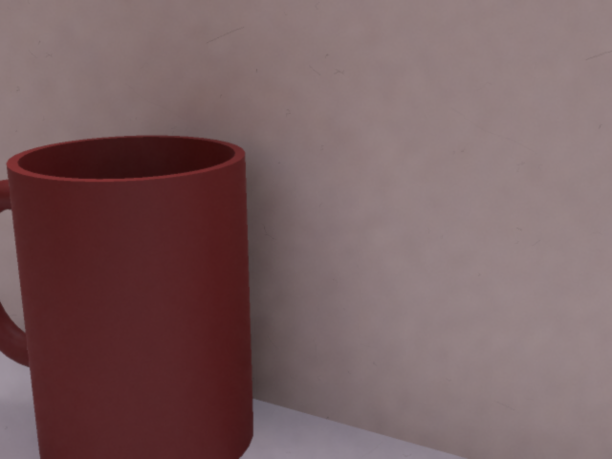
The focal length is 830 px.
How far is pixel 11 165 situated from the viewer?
237 millimetres

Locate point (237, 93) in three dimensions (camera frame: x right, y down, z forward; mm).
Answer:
(-22, -44, 271)

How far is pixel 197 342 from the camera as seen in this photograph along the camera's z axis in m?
0.24

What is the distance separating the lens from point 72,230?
0.22 metres

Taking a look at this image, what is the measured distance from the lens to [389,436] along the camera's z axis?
0.27 m

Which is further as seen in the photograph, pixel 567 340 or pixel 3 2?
pixel 3 2

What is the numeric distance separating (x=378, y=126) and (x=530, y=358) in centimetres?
8.2

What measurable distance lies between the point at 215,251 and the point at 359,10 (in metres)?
0.08

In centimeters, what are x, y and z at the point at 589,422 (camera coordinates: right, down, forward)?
(8.2, 5.6, 23.6)

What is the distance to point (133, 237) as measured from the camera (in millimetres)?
223

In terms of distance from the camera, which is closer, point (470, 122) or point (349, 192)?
point (470, 122)

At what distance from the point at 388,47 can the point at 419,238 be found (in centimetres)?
5.7

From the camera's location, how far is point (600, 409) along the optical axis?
0.766ft

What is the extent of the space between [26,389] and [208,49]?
14.3 cm

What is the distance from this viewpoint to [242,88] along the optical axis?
27.0cm

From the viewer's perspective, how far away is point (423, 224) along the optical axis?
0.813ft

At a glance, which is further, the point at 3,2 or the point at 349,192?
the point at 3,2
